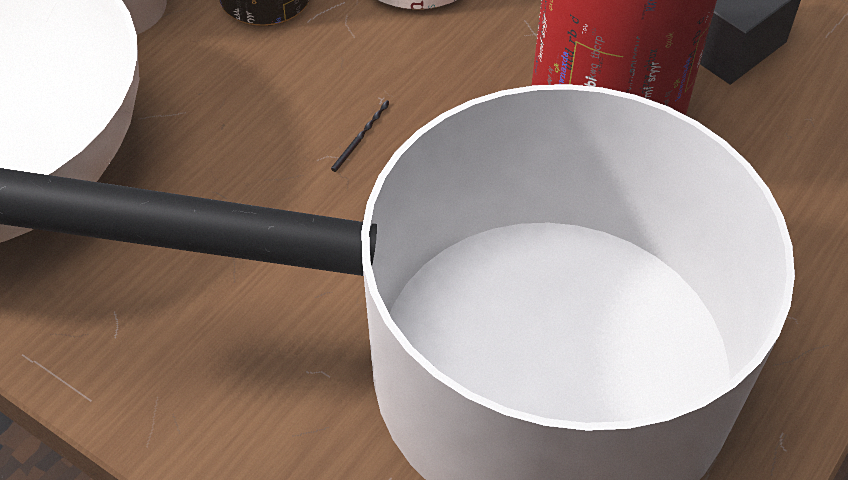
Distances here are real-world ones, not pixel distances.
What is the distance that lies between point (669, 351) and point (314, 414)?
0.538 feet

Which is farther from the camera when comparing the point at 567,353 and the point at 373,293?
the point at 567,353

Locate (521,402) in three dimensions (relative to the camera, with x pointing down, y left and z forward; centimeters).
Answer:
(7.2, -4.3, 53.5)

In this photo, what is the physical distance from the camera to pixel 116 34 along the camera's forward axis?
23.83 inches

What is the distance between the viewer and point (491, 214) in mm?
585

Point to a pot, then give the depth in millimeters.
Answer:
(521, 280), 576 millimeters

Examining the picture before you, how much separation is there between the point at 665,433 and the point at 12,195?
0.259 m

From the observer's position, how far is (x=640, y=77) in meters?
0.554

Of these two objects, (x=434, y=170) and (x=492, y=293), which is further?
(x=492, y=293)

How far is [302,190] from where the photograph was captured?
0.613 meters

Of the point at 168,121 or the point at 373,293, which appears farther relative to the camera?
the point at 168,121

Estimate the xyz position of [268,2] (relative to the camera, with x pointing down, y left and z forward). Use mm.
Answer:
(-131, 86, 667)

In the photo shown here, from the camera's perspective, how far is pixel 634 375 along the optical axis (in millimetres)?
544

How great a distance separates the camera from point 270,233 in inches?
18.52

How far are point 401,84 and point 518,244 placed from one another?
4.98 inches

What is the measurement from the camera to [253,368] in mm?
549

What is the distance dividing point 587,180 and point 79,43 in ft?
0.899

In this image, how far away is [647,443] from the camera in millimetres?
440
